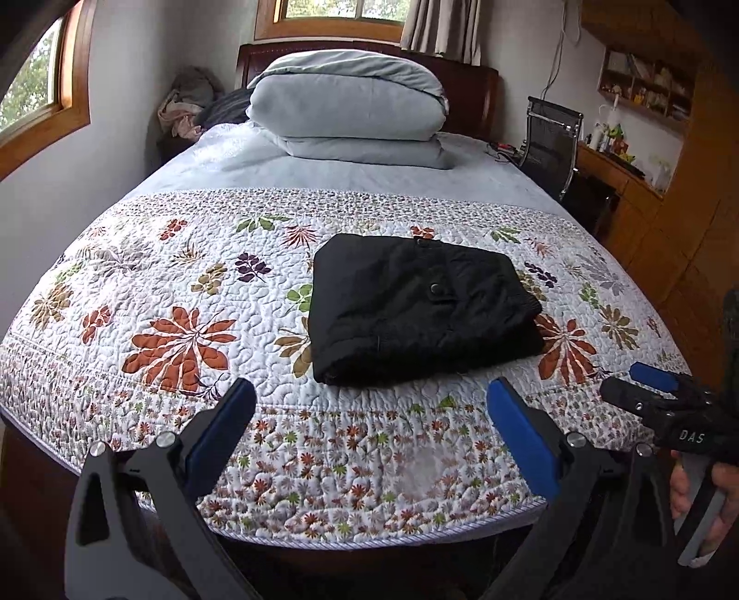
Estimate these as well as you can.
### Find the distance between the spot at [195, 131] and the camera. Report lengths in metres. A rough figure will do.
1.20 metres.

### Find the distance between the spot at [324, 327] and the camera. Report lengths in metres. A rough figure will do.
0.32 metres.

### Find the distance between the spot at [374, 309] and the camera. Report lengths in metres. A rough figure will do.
0.35 metres.

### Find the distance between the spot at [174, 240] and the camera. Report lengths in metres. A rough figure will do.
0.52 metres.

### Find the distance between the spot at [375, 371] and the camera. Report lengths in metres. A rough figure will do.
0.32 metres.

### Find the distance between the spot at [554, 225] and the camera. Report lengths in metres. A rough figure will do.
0.81 metres.

